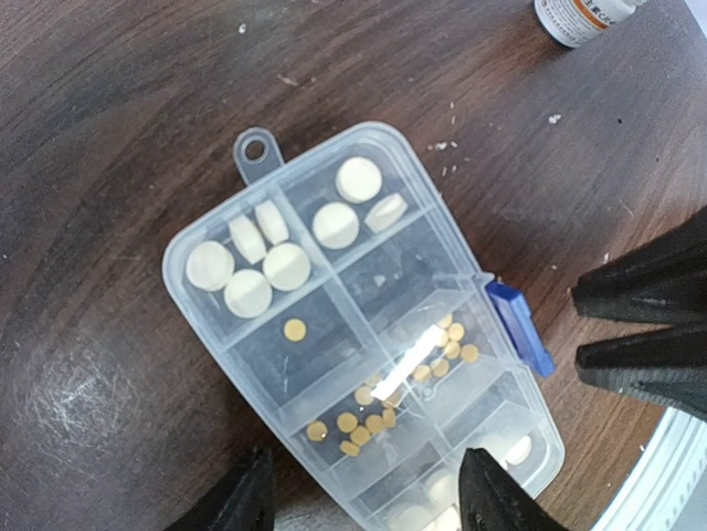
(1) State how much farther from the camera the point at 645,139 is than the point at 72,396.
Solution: 78 mm
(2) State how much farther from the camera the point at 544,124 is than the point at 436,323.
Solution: 23 mm
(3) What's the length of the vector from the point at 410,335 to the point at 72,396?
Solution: 102 mm
